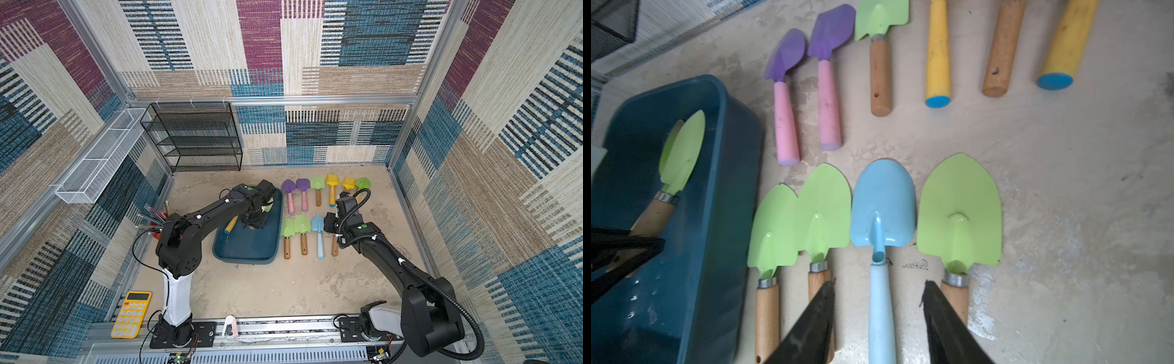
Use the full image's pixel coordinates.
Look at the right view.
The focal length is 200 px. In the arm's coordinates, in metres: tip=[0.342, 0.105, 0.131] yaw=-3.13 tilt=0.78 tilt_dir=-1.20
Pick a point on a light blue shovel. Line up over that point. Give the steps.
Light blue shovel: at (882, 205)
Going straight down, the gripper lands at: (919, 266)
Offset right in the image ≈ -0.030 m
Offset up in the image ≈ 0.054 m
Image right, in the arm's axes = (cos(yaw), sin(yaw)) = (cos(-3.13), sin(-3.13)) = (-1.000, -0.012)
Image up, in the arm's axes = (-sin(yaw), cos(yaw)) = (0.012, -1.000)
Move = offset right * image right + offset up * image up = -0.030 * (-1.000, -0.012) + 0.054 * (0.012, -1.000) = (0.031, -0.054) m
Goal = tip + move = (0.342, 0.105) + (0.031, -0.054) = (0.373, 0.051) m
Length of the move = sqrt(0.031^2 + (-0.054)^2) = 0.062 m
Lined up before the move (within 0.02 m)? 0.062 >= 0.02, so no
